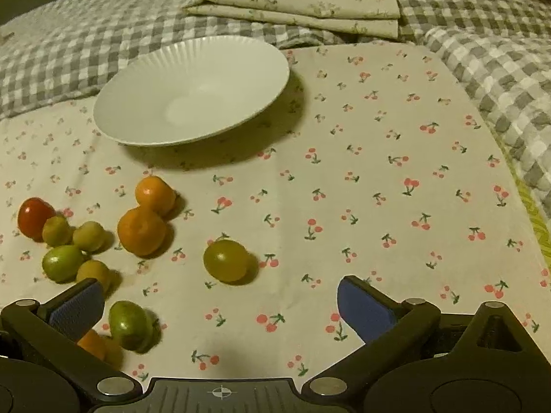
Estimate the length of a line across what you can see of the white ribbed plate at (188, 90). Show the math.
Actual span ≈ 21.1 cm
Edges: (93, 119), (287, 61)
Span in pixels = √((287 - 93)² + (119 - 61)²) = 202 px
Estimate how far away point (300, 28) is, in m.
0.417
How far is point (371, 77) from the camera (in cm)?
35.6
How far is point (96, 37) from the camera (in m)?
0.480
